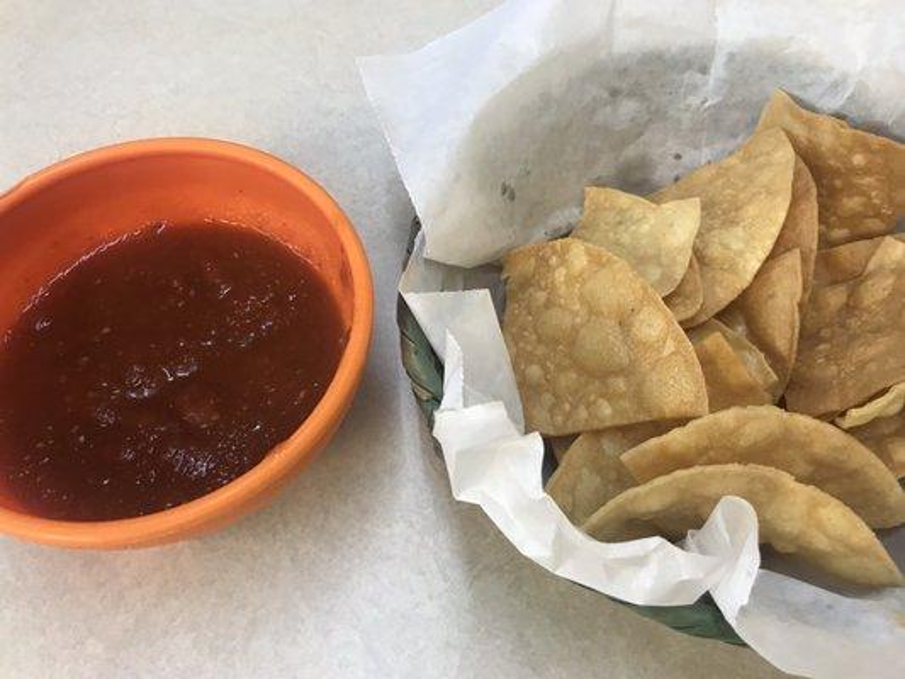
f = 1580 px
the fried tortilla chip at pixel (773, 506) range from camera: 18.3 inches
